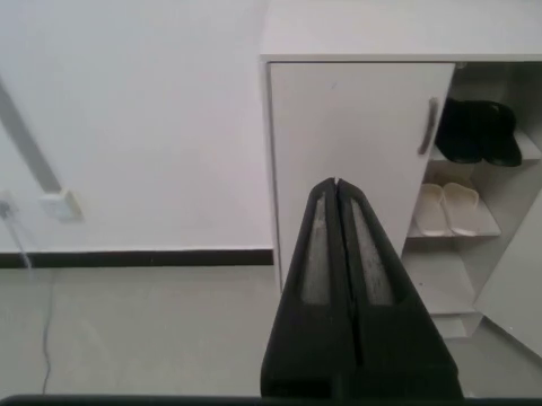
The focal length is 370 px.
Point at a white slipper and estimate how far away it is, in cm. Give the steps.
Position in the image: (461, 196)
Edges: (444, 209), (475, 209)
Apparent size = 475 - 444 = 31 px
True size ≈ 8.3 cm
Distance = focal length * true size / apparent size = 370 * 8.3 / 31 = 99.1 cm
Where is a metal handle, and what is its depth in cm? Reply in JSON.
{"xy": [434, 99], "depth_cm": 56.2}
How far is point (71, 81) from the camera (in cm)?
83.3
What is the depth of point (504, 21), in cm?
61.9
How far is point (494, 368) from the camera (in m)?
1.076
